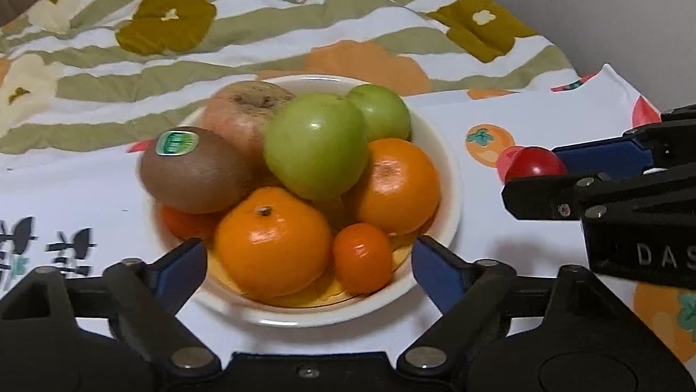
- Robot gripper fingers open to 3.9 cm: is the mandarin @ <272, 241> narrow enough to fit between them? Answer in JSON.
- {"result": false}
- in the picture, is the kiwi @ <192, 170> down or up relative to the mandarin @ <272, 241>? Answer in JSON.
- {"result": "up"}
